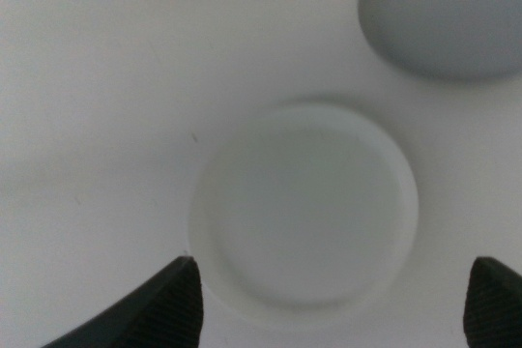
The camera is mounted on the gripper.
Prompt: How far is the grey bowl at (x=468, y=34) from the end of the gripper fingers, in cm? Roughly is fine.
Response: I'd put it at 33 centimeters.

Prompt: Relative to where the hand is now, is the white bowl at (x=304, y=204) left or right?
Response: Should be left.

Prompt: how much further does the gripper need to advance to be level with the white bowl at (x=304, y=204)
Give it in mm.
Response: The white bowl at (x=304, y=204) is 229 millimeters ahead.

